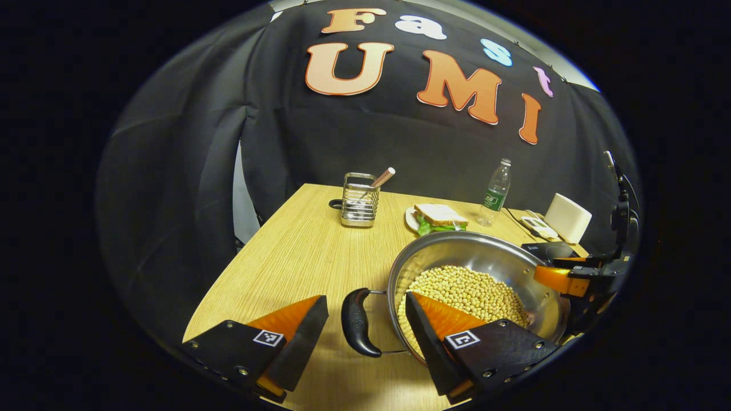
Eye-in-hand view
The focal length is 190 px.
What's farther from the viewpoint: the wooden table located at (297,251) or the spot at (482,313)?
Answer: The wooden table located at (297,251) is farther.
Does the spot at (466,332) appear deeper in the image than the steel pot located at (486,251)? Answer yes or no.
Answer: no
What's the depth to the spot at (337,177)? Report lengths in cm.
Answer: Maybe 65.7 cm.
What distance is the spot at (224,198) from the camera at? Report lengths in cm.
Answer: Somewhere near 48.1 cm.
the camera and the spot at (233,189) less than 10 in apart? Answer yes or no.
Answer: no
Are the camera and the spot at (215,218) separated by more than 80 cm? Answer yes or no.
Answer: no
